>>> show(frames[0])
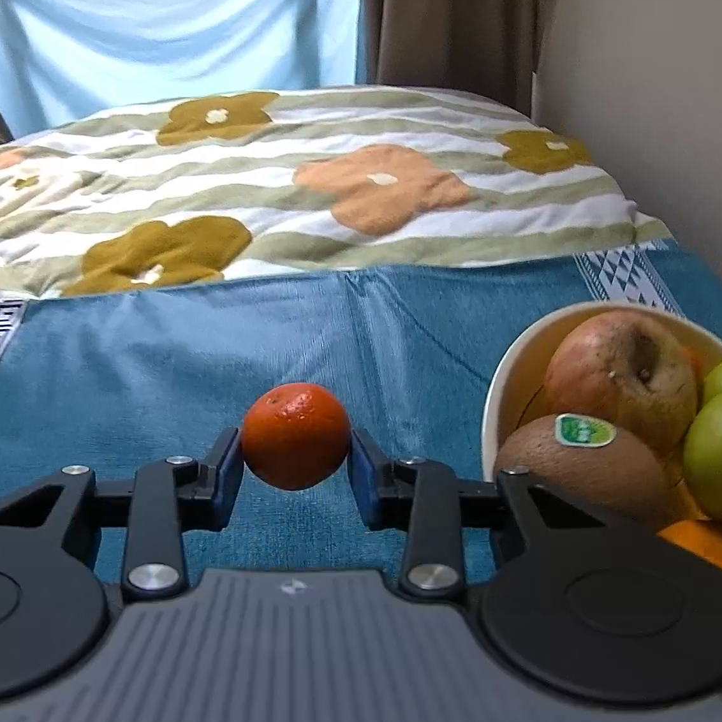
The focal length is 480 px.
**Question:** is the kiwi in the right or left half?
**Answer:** right

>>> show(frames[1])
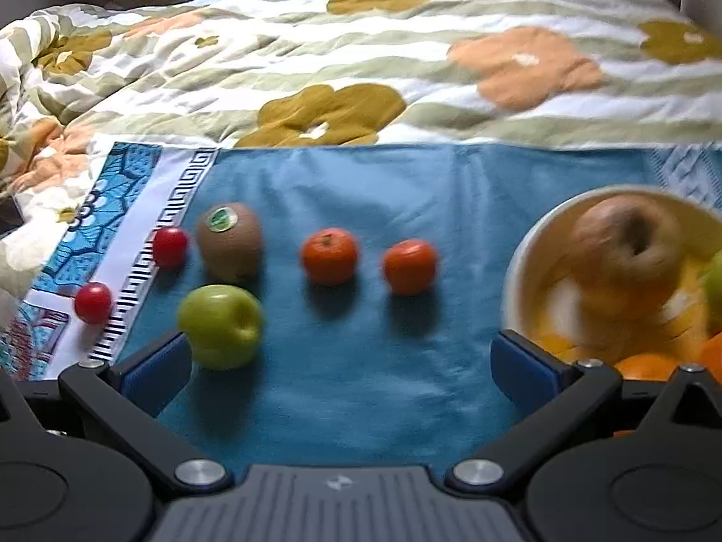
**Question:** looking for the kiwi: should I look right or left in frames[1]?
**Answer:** left

